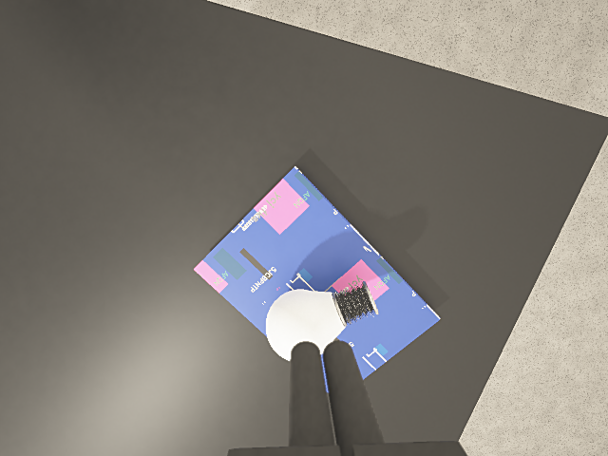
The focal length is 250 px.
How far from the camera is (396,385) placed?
239mm

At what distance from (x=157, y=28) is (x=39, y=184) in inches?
6.35

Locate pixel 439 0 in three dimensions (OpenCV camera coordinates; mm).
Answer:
(498, -837, 929)

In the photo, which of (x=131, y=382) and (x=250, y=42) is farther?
(x=131, y=382)

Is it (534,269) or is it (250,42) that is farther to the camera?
(534,269)

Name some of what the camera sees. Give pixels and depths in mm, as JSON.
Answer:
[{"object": "book", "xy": [316, 260], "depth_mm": 204}, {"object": "bulb", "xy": [314, 316], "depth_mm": 168}]

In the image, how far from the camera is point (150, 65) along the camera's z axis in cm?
19.2

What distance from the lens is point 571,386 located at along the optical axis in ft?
3.988

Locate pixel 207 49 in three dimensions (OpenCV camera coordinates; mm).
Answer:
(-72, -133, 189)

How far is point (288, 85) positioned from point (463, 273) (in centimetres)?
21.0

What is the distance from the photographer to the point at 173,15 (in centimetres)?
18.5

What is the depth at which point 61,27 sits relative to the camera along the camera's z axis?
18.9 centimetres

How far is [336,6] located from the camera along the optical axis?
37.11 inches

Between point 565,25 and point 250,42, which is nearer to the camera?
point 250,42

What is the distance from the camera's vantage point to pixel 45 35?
7.51 inches

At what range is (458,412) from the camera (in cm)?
24.3

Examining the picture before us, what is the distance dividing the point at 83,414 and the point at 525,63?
59.65 inches

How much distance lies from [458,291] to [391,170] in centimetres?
12.1
